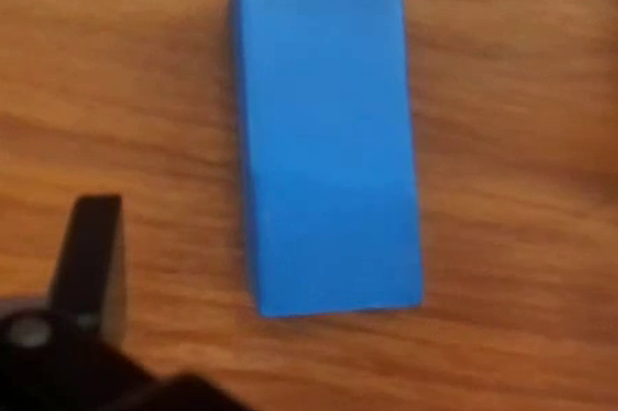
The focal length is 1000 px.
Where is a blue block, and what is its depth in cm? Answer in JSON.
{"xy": [319, 36], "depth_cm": 17.8}
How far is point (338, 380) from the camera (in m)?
0.212
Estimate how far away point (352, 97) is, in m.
0.177
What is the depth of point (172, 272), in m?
0.211
